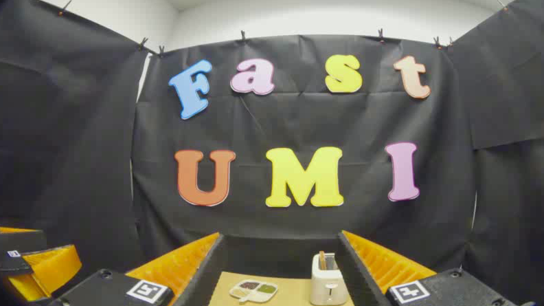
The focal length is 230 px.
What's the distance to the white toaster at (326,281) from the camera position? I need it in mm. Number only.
548

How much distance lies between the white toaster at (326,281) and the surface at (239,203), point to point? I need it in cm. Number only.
57.4

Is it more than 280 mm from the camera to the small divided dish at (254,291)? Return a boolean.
true

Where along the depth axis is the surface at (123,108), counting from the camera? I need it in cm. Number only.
92.0

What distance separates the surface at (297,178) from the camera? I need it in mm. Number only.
996

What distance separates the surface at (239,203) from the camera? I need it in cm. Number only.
99.3

